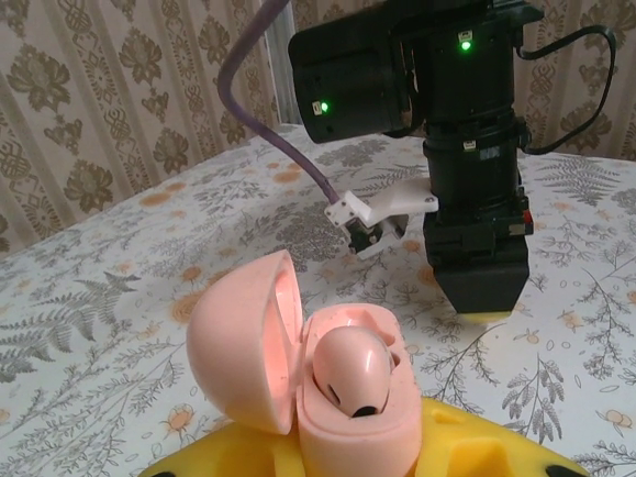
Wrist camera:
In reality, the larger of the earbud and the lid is the lid.
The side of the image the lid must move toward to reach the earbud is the right.
